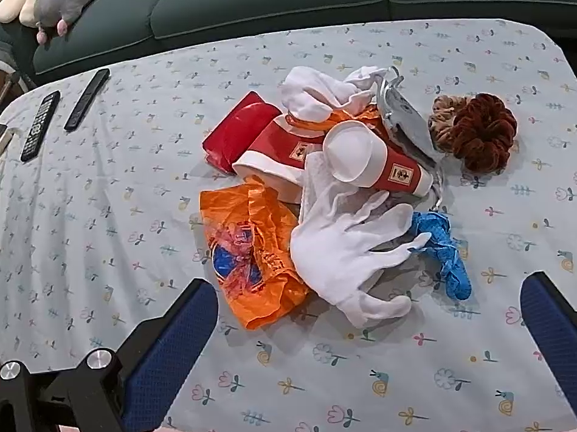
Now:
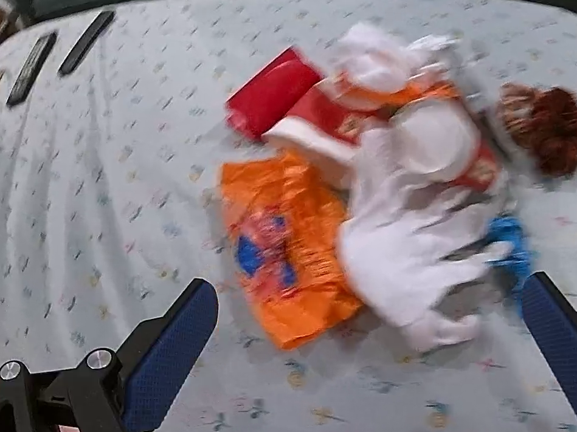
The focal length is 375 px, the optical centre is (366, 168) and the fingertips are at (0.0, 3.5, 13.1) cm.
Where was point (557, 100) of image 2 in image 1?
[481, 105]
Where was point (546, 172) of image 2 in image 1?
[475, 170]
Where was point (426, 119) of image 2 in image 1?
[347, 139]
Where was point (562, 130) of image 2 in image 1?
[486, 132]
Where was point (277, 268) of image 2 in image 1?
[246, 269]
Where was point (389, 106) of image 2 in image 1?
[324, 131]
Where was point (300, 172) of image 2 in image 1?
[259, 193]
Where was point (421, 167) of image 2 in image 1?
[343, 178]
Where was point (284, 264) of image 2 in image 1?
[252, 266]
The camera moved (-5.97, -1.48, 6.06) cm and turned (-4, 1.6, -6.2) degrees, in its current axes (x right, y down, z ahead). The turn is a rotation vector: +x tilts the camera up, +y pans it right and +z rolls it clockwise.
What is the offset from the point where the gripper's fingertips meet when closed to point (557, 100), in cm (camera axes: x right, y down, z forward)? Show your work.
In image 1: (481, 105)
Lens distortion: too large to triangulate
Depth: about 30.5 cm
Right of the camera: about 17.4 cm
Down from the camera: about -6.1 cm
Offset = (right, down, depth) - fingertips = (17.4, -6.1, 30.5) - (0.0, 3.5, 13.1) = (17.4, -9.6, 17.4) cm
If I closed now, would that point be between the fingertips? no
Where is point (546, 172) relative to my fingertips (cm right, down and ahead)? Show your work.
In image 1: (475, 170)
Lens distortion: too large to triangulate
Depth: about 29.3 cm
Right of the camera: about 15.3 cm
Down from the camera: about 0.3 cm
Offset = (right, down, depth) - fingertips = (15.3, 0.3, 29.3) - (0.0, 3.5, 13.1) = (15.3, -3.2, 16.2) cm
If I closed now, would that point be between the fingertips? no
